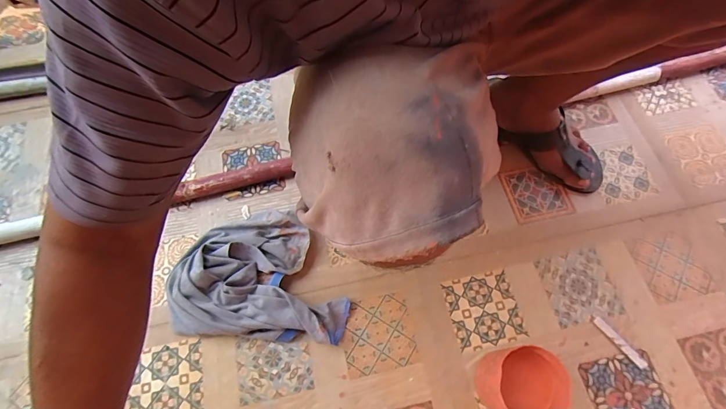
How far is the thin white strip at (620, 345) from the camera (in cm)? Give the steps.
Edges: (592, 316), (646, 368)
Physical size ≈ 11.5 cm
Size in the image = √((646 − 592)² + (368 − 316)²) = 75 px
Focal length ≈ 370 px
Depth = focal length × physical size / size in the image = 370 × 11.5 / 75 = 56.7 cm
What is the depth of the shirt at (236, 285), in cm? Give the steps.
Edges: (167, 301), (350, 301)
Physical size ≈ 29.5 cm
Size in the image = 350 − 167 = 183 px
Depth = focal length × physical size / size in the image = 370 × 29.5 / 183 = 59.6 cm
